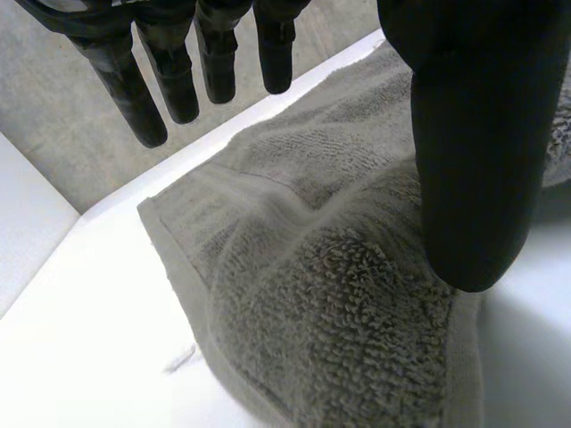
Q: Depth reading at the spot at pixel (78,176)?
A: about 660 mm
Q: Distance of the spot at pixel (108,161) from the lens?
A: about 662 mm
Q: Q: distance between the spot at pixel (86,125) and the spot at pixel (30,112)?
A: about 88 mm
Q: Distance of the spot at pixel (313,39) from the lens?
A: about 658 mm
